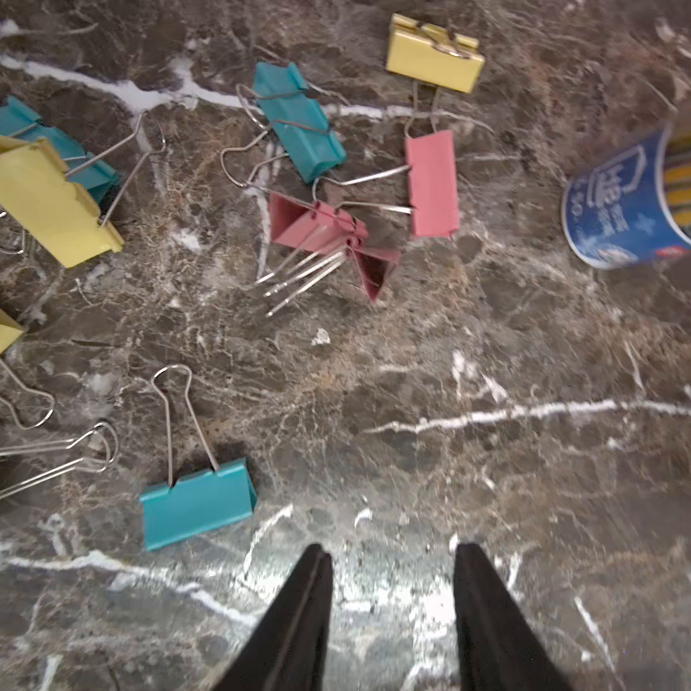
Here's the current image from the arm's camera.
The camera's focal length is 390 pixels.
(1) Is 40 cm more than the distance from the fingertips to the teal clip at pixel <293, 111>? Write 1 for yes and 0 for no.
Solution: 1
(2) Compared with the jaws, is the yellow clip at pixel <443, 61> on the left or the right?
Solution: Confirmed: right.
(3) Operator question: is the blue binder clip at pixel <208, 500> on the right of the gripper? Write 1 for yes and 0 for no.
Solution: 0
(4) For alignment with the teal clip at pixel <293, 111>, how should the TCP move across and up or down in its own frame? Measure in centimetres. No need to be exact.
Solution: The sideways and vertical offset from the gripper's axis to the teal clip at pixel <293, 111> is 5 cm to the left and 10 cm up.
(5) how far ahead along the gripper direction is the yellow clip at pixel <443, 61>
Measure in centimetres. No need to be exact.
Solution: About 19 cm, forward only.
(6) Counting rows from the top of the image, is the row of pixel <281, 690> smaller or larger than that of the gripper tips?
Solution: The row number is larger for pixel <281, 690>.
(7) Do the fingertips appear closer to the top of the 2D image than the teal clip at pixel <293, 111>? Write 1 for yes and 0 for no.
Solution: 0.
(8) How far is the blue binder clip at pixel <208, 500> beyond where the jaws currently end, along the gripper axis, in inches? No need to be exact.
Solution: About 3 in, forward only.
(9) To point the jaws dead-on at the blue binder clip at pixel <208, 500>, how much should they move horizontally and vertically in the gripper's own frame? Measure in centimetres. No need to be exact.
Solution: Go 9 cm to the left and 6 cm down.
